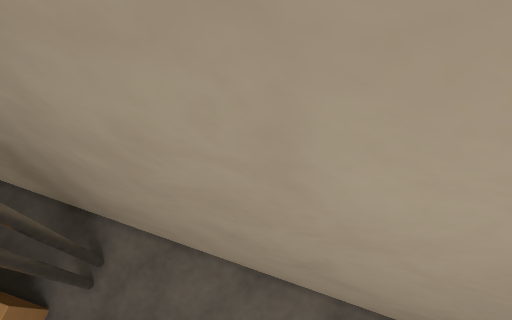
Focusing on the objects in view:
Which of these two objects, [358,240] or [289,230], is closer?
[358,240]

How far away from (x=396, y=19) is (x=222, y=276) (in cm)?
200.0

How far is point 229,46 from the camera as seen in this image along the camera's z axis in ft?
1.729

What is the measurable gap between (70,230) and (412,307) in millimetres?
1759

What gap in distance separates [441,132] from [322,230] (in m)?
0.638

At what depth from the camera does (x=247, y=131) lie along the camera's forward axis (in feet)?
2.403

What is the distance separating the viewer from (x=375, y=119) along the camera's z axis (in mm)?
567

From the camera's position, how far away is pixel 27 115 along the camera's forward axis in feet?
3.532

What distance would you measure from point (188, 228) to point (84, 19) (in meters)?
1.297

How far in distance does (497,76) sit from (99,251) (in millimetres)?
2196

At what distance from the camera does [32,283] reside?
2.169 metres

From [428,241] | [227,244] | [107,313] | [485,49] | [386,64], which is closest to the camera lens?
[485,49]

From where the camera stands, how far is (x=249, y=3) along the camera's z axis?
0.447 m

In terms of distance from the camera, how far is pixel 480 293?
1186 millimetres

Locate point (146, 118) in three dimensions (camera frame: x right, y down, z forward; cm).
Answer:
(-21.7, -8.2, 83.1)

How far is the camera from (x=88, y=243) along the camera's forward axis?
7.408ft

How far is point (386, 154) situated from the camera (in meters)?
0.644

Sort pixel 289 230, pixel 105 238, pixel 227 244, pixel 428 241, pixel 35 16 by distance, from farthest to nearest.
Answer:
1. pixel 105 238
2. pixel 227 244
3. pixel 289 230
4. pixel 428 241
5. pixel 35 16

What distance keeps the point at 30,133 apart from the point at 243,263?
50.25 inches

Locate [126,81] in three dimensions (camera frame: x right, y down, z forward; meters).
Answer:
(-0.220, -0.133, 0.712)

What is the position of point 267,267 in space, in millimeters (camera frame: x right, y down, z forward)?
(56, 522, 2031)

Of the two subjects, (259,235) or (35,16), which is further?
(259,235)
